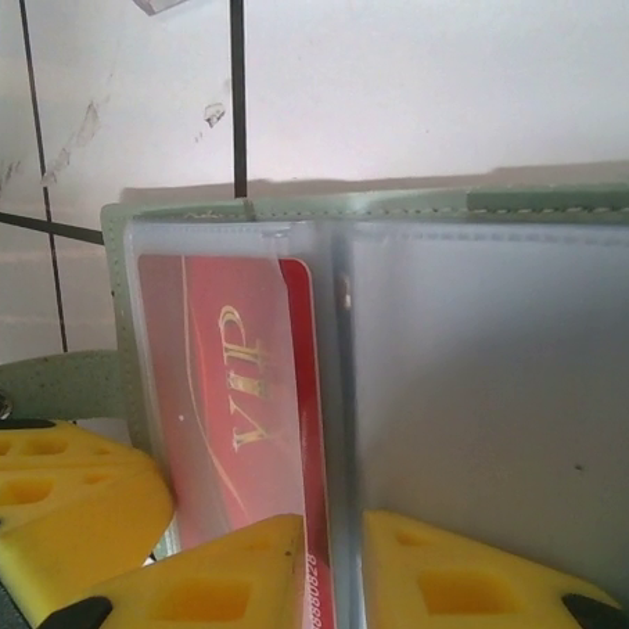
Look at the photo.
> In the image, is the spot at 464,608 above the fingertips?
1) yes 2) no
2
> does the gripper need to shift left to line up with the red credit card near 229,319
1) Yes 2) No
1
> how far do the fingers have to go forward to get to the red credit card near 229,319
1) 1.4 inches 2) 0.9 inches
2
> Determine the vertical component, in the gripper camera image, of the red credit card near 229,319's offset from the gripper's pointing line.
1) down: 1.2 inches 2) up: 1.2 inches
2
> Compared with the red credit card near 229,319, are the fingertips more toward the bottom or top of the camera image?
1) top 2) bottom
2
